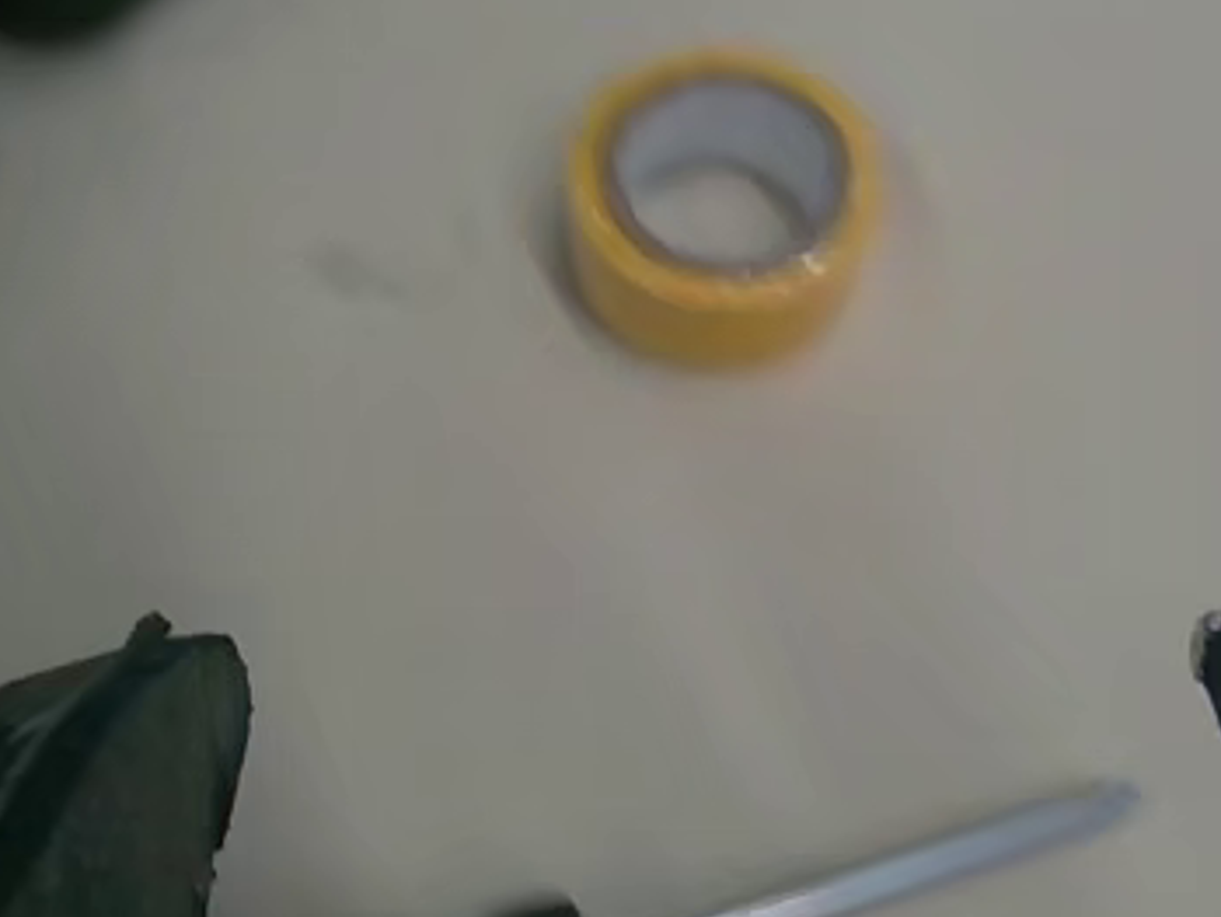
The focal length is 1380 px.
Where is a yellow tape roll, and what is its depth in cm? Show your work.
Location: (720, 109)
Edges: (570, 209), (877, 209)
Size in the image = 877 − 570 = 307 px
Real size ≈ 4.4 cm
Depth = focal length × real size ÷ size in the image = 1380 × 4.4 ÷ 307 = 19.8 cm
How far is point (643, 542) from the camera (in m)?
0.182
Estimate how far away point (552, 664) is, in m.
0.174
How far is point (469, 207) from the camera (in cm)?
20.5
